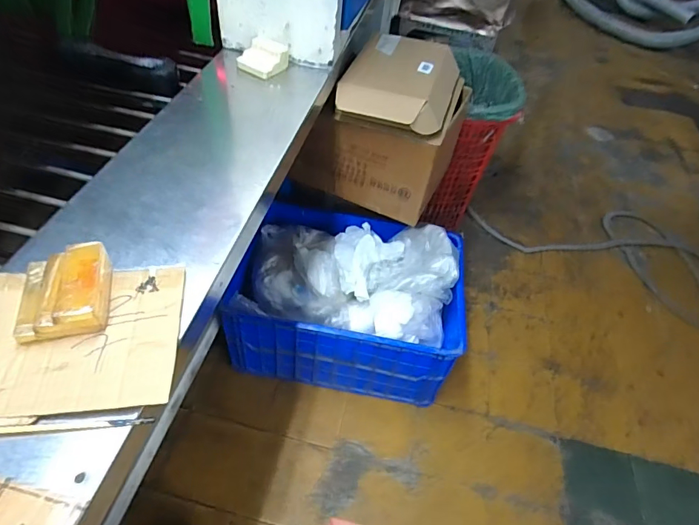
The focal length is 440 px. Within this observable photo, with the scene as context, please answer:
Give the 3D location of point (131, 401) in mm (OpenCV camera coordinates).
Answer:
(-207, 131, 415)

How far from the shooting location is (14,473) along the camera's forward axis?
37.1 centimetres

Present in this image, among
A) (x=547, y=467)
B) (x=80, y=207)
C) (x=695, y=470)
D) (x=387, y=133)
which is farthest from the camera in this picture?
(x=695, y=470)

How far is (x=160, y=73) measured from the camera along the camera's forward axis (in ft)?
2.790

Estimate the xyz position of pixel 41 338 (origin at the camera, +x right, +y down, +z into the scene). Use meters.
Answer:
(-0.311, 0.077, 0.441)

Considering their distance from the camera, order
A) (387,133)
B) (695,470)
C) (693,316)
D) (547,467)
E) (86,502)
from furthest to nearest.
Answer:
(693,316), (695,470), (547,467), (387,133), (86,502)

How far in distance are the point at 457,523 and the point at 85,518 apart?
3.236ft

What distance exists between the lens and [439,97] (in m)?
1.016

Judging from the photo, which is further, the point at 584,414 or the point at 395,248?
the point at 584,414

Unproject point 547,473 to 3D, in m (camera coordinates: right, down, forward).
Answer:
(0.537, 0.570, 1.182)

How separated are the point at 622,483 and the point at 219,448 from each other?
1.130m

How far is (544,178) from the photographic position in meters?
2.262

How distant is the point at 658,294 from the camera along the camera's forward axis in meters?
1.743

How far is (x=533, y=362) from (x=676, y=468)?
46.3 cm

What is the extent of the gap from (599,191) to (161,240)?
2261 mm

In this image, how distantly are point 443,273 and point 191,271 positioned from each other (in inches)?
31.17

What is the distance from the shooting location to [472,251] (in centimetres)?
176.6

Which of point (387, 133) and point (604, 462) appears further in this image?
point (604, 462)

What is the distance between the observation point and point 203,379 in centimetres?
129.4

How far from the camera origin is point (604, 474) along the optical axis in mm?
1280

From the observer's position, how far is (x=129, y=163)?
65.8cm

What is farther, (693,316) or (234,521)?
(693,316)

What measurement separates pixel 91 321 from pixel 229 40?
0.722m
